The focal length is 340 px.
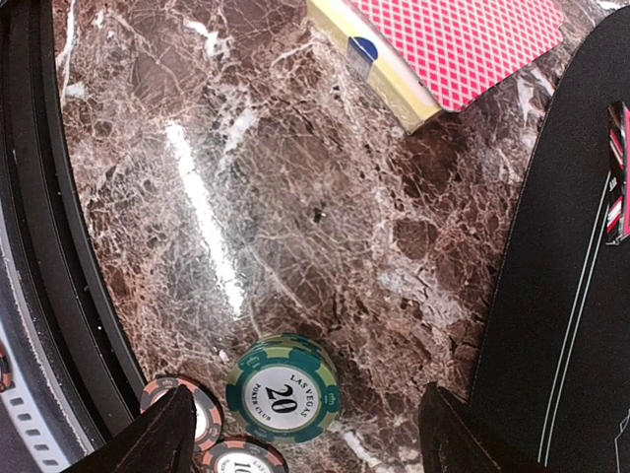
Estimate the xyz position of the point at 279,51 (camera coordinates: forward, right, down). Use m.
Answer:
(0.123, -0.011, -0.075)

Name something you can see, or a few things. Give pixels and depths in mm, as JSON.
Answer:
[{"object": "green poker chip", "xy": [282, 397], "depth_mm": 103}]

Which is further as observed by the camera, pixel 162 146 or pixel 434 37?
pixel 162 146

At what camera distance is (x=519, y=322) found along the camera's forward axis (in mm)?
118

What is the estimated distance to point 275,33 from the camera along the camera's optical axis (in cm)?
12.3

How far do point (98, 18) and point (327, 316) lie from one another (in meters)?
0.185

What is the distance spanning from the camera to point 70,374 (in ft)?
0.437

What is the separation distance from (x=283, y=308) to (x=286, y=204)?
0.129 feet

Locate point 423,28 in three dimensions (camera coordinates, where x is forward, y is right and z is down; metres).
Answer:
(0.084, 0.035, -0.063)

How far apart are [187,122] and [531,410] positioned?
0.651ft

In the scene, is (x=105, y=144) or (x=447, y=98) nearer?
(x=447, y=98)

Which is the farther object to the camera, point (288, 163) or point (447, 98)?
point (288, 163)

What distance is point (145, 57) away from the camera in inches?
4.97

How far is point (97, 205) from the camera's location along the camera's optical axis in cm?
12.9

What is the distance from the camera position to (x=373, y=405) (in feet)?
0.409

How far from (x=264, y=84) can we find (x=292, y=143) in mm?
28

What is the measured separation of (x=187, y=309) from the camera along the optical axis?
5.04 inches

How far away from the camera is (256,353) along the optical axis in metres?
0.106
